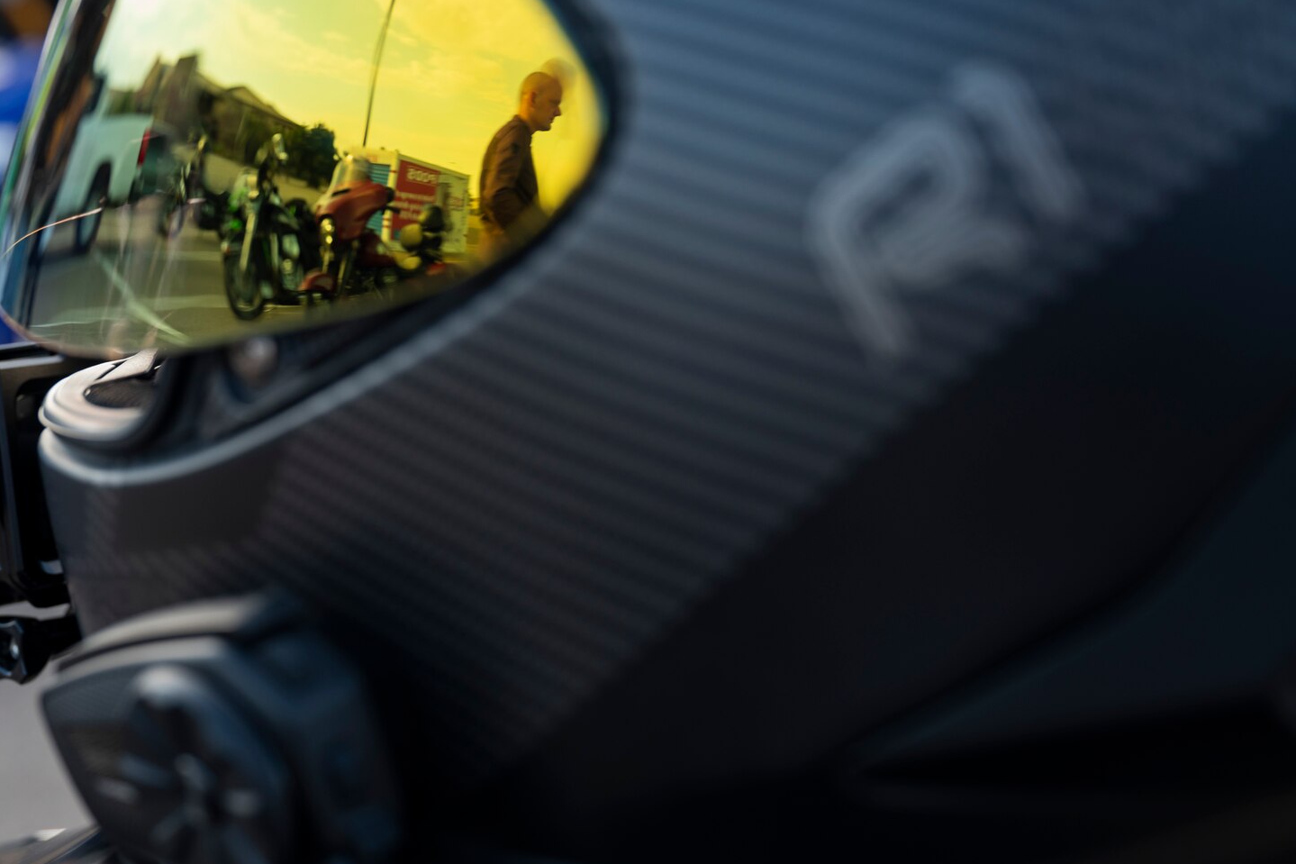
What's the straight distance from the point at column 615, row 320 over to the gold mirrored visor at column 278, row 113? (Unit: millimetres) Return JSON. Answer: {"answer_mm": 135}
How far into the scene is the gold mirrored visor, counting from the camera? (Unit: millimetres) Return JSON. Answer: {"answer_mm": 809}
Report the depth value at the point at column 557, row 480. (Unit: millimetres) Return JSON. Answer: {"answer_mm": 765}
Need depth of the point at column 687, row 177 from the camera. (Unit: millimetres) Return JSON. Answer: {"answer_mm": 747}
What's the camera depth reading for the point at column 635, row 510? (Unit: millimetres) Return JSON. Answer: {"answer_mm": 760}
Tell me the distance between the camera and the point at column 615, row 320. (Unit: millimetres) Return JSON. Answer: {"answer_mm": 752}
